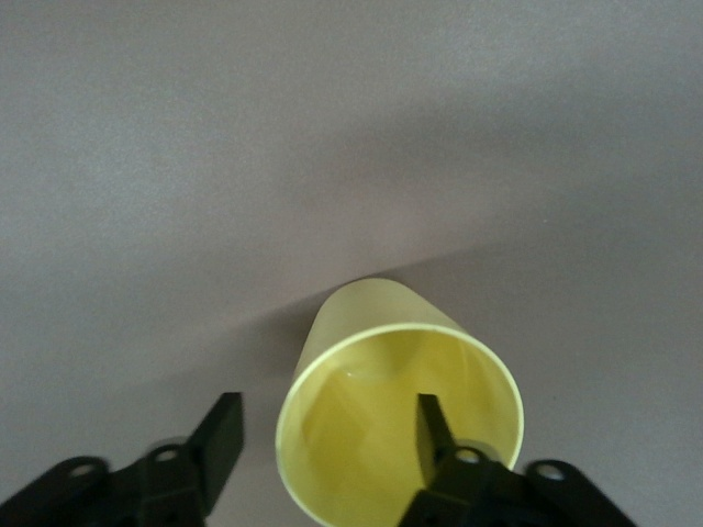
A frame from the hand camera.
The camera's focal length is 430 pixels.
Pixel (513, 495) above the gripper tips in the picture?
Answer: Nope.
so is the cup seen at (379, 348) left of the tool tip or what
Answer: nope
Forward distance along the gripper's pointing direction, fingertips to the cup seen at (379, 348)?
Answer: 4.5 centimetres along the approach axis.
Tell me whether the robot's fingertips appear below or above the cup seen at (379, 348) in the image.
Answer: In the image, the robot's fingertips are below the cup seen at (379, 348).
